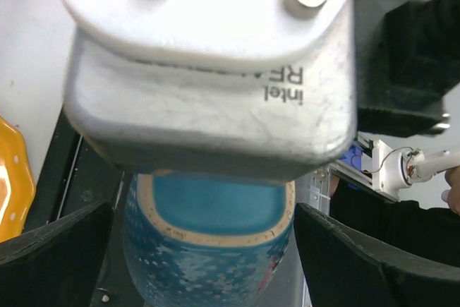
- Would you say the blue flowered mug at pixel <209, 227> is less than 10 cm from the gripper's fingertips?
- Yes
